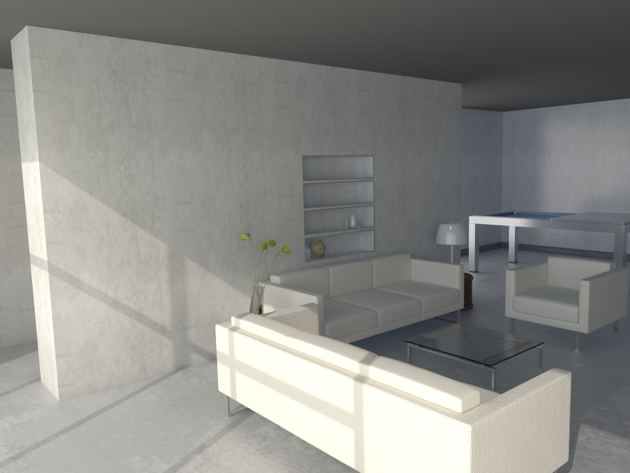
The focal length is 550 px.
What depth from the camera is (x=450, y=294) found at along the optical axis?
17.0 ft

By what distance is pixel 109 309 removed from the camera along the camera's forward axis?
13.0ft

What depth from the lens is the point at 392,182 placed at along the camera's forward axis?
227 inches

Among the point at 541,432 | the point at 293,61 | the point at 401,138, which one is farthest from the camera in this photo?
the point at 401,138

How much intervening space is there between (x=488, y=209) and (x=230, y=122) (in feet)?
21.8

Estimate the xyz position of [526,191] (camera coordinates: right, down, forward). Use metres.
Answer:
(3.78, -0.81, 9.74)

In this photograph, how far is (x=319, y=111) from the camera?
199 inches

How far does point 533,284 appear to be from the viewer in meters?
5.13

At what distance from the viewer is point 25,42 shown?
3.54 m

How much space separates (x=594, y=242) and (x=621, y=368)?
539 centimetres

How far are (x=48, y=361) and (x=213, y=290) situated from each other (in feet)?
4.27

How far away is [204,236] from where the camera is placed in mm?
4403

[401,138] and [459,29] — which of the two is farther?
[401,138]

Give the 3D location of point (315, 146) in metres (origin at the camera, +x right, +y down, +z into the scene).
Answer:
(0.01, -0.83, 5.07)

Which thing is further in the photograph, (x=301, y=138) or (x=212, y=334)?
(x=301, y=138)

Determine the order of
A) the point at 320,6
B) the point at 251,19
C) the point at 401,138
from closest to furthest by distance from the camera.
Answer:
the point at 320,6 → the point at 251,19 → the point at 401,138

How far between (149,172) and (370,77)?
252cm

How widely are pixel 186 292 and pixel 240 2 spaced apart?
225 cm

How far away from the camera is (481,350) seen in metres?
4.03

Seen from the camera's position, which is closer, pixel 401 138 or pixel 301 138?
pixel 301 138

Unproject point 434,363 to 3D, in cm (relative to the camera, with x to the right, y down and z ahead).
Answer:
(94, 100, 431)

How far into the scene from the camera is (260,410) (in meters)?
3.12

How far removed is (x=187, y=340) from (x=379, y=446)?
238 cm
